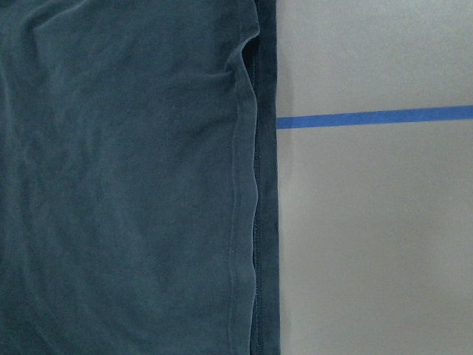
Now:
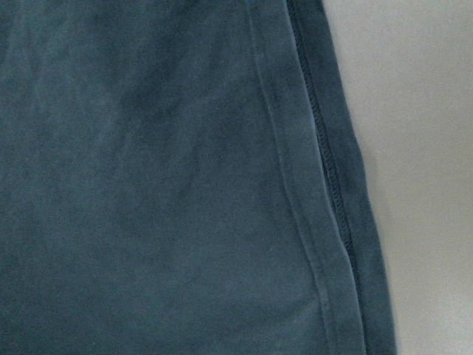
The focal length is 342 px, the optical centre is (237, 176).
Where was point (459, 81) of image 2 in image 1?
[350, 295]
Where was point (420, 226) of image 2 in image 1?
out of view
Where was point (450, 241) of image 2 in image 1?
out of view
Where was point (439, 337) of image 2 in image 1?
out of view
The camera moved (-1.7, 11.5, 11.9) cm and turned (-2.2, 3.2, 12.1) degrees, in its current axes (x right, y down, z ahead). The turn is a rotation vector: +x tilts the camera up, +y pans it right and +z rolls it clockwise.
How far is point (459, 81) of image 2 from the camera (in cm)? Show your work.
Match in image 1: (350, 295)
Lens distortion: small
Without the rotation = (350, 295) rotated by (2.2, -3.2, -12.1) degrees = (348, 255)
Disparity in y = 255 - 81 = 174 px
Pixels from centre = 255 - 176 = 79 px
Depth = (focal length * move down - pixels from centre * move ahead) / disparity = (342 * 11.5 - 79 * 11.9) / 174 = (3933 - 940.1) / 174 = 2992.9 / 174 = 17.2 cm
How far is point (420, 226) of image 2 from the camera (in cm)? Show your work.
Match in image 1: out of view, so can't triangulate
Estimated depth ~ 18.4 cm
